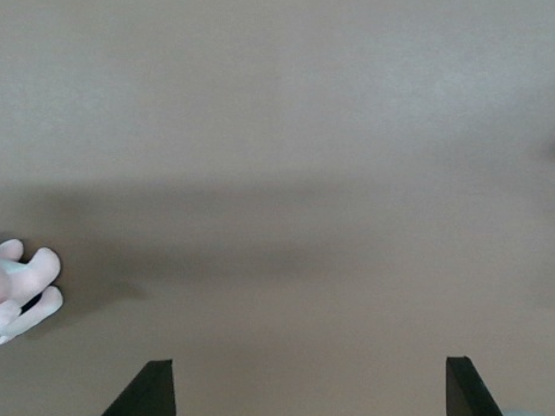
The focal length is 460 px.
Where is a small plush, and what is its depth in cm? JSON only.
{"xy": [5, 294], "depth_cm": 52.8}
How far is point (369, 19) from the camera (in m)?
0.561
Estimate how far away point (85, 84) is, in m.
0.592
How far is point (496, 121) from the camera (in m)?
0.570
